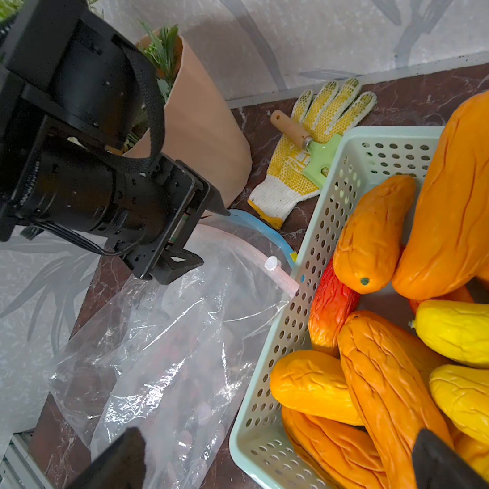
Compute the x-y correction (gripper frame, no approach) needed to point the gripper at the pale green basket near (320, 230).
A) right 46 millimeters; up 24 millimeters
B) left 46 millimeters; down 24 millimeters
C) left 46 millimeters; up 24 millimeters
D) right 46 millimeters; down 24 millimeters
D
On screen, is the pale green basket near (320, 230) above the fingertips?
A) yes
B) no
A
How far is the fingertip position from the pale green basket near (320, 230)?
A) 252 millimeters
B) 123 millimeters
A
